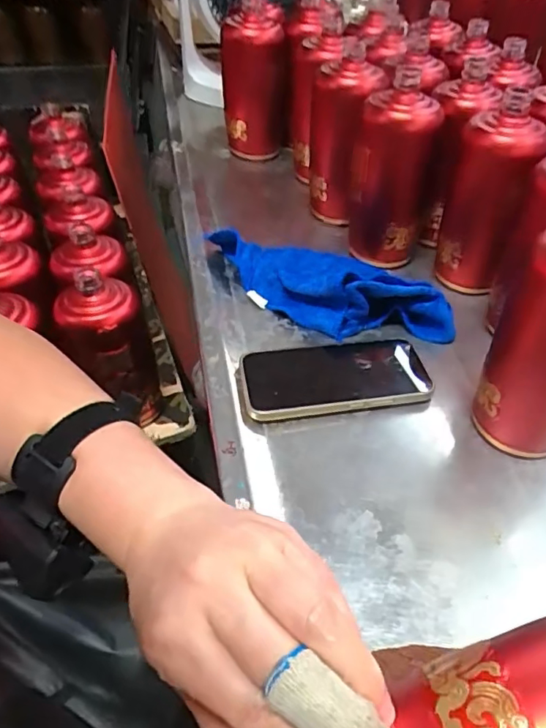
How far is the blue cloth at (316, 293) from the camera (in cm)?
52.6
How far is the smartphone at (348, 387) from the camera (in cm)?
45.3
